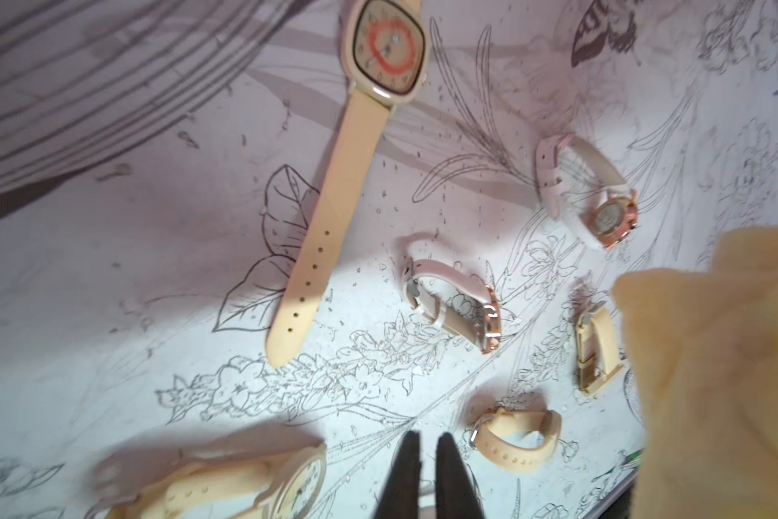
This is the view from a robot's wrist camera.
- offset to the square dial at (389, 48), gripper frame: Left 1 inch, then up 4 inches, then forward 3 inches
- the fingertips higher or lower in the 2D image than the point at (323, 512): Higher
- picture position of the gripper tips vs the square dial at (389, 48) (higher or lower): Lower
